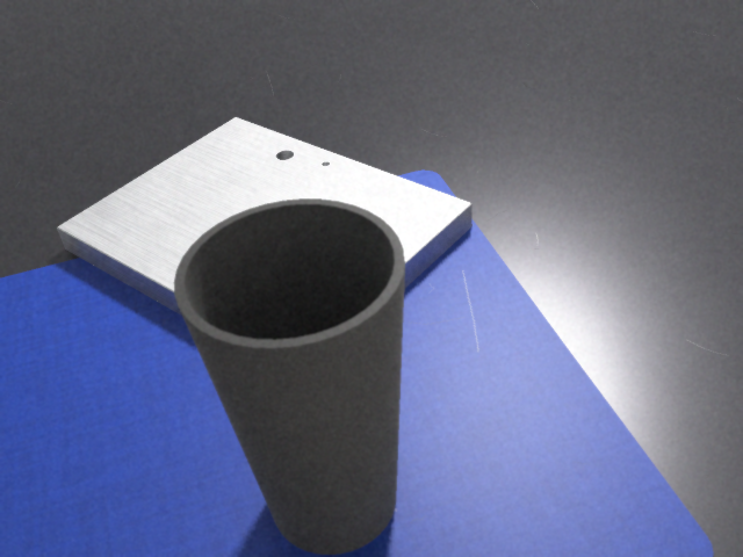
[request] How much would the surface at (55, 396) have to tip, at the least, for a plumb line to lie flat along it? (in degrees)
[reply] 90 deg
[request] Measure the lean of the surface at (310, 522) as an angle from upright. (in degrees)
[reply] 5 deg
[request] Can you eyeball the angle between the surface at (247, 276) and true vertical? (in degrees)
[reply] 5 deg
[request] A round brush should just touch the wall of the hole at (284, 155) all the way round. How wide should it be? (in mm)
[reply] 10 mm
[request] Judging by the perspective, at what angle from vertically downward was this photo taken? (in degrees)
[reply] 50 deg
